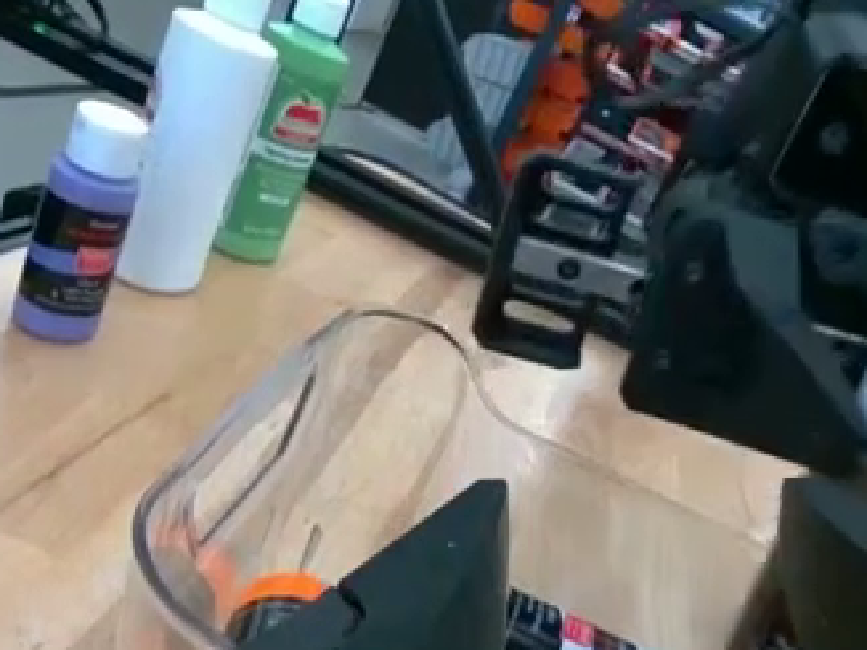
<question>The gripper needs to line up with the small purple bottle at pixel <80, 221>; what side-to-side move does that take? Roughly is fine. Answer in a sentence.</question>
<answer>The lateral shift required before the jaws line up with the small purple bottle at pixel <80, 221> is 8 in to the left.</answer>
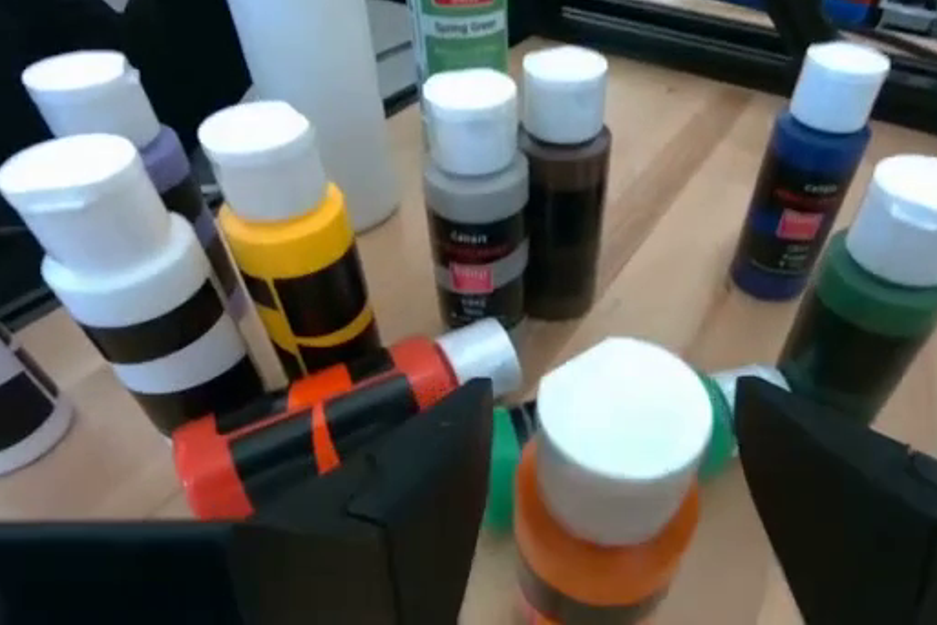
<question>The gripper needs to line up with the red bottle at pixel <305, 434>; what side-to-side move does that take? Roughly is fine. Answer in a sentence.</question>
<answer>The lateral shift required before the jaws line up with the red bottle at pixel <305, 434> is 3 in to the left.</answer>
